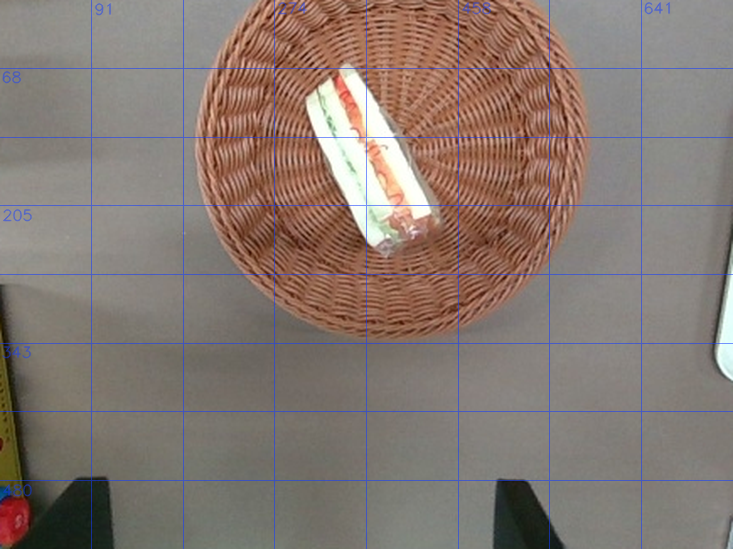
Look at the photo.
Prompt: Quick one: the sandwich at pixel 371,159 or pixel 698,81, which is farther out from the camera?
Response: Pixel 698,81

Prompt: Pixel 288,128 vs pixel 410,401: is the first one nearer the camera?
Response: Yes

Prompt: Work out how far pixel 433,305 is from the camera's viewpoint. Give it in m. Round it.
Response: 0.54 metres

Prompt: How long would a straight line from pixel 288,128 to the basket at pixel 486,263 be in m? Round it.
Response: 0.19 metres

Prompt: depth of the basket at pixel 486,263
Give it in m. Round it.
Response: 0.54 metres

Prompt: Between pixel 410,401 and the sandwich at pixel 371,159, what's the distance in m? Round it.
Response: 0.26 metres

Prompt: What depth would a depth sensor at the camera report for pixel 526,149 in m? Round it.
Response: 0.53 metres

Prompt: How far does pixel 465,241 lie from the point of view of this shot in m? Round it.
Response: 0.55 metres

